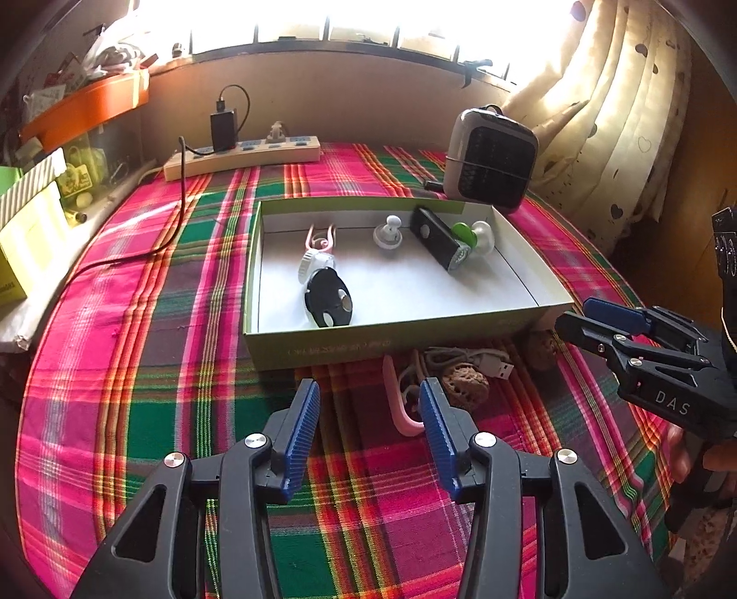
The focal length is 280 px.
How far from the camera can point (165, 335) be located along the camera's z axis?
0.161m

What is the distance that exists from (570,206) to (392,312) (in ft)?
2.446

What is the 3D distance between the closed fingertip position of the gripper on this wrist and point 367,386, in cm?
3.2

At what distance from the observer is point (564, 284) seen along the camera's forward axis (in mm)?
263

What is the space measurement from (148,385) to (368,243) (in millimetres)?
209

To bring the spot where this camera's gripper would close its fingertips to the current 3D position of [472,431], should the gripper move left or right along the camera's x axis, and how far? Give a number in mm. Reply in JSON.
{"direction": "right", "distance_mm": 34}

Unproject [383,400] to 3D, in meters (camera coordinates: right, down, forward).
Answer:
(0.008, 0.050, 0.157)

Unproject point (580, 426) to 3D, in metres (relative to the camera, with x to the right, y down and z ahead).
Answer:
(0.156, 0.083, 0.153)

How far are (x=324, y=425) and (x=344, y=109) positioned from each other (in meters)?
0.565

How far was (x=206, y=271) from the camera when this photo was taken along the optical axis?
206 mm

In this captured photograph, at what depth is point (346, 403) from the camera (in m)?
0.153

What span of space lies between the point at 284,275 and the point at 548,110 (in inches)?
25.84

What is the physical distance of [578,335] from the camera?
138 millimetres

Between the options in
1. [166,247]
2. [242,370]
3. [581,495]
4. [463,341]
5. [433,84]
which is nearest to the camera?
[581,495]

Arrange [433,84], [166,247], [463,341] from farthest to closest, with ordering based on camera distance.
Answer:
[433,84] → [166,247] → [463,341]

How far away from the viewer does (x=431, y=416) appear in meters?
0.097

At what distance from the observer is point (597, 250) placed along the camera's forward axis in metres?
0.360

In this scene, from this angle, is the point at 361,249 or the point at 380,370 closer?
the point at 380,370

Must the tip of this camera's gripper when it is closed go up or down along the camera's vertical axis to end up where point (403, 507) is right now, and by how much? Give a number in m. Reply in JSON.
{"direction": "down", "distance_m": 0.062}

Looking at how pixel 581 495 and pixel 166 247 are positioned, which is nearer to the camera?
pixel 581 495

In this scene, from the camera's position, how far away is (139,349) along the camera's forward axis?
5.89 inches

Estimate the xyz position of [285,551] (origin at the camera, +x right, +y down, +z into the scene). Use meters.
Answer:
(-0.039, 0.113, 0.095)

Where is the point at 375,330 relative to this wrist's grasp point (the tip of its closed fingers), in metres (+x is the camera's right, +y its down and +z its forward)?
(0.004, -0.026, 0.017)

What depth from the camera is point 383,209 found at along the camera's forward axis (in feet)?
0.831

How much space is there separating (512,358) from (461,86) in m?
0.585

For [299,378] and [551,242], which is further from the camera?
[551,242]
